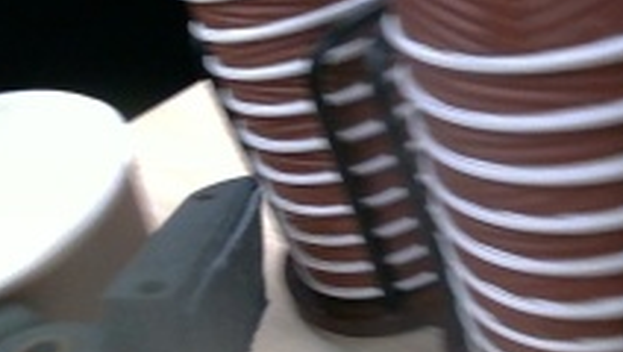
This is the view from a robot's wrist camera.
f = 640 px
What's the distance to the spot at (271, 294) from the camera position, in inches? 12.1
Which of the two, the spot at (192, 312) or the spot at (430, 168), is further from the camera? spot at (430, 168)
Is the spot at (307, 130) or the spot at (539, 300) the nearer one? spot at (539, 300)
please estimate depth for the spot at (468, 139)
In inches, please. 5.9
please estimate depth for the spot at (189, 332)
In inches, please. 2.9
